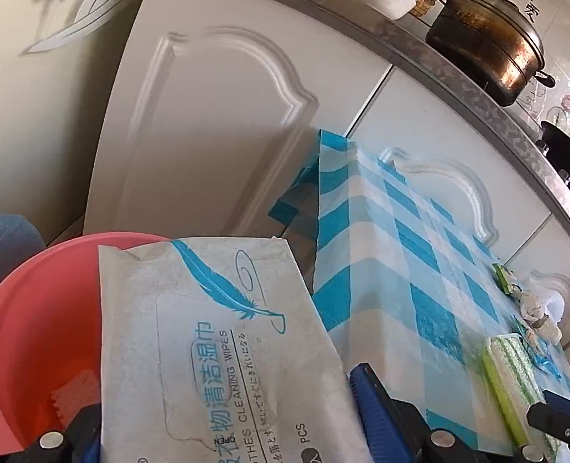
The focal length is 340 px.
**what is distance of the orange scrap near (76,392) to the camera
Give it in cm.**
27.1 centimeters

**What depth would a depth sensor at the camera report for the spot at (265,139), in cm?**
54.1 centimeters

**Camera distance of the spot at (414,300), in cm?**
23.5 centimeters

